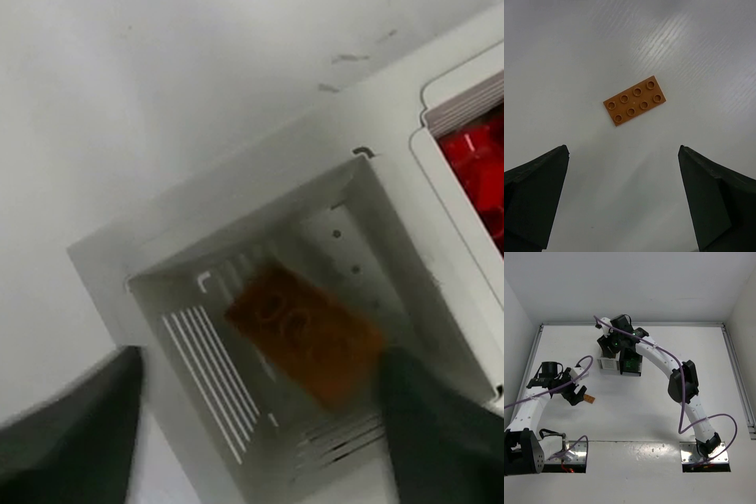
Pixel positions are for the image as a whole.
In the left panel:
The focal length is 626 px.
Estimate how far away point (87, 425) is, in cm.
9.6
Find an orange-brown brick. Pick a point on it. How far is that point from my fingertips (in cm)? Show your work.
Where the fingertips would meet: at (261, 360), depth ≈ 14.9 cm
Orange-brown brick: at (305, 335), depth ≈ 26.8 cm
Ahead = object depth - fingertip depth = 26.8 - 14.9 = 11.9 cm
Right of the fingertips ≈ 1.7 cm
Down from the fingertips ≈ 0.7 cm
Straight-line distance = √(ahead² + right² + down²) = √(11.9² + 1.7² + 0.7²) = 12.0 cm
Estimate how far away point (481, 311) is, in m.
0.164
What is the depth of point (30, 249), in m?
0.302
